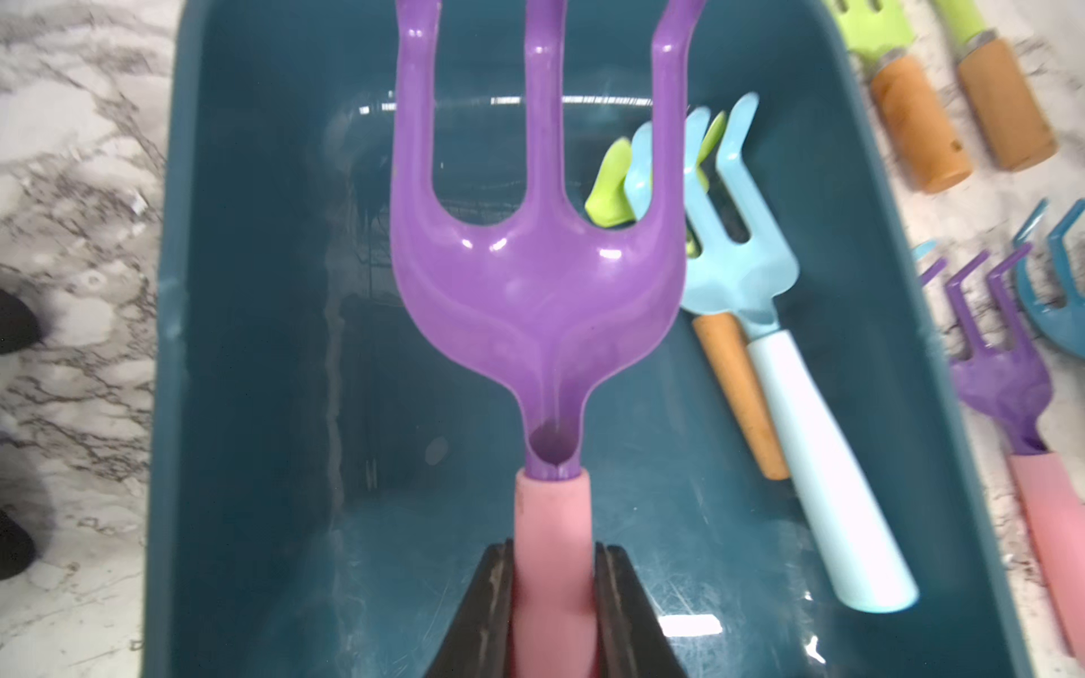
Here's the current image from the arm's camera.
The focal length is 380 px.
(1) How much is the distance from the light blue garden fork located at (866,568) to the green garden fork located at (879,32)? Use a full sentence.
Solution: Measured in 3D, the distance from the light blue garden fork located at (866,568) to the green garden fork located at (879,32) is 32.7 centimetres.
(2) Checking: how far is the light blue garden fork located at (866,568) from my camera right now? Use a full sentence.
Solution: The light blue garden fork located at (866,568) appears at a camera distance of 14.2 centimetres.
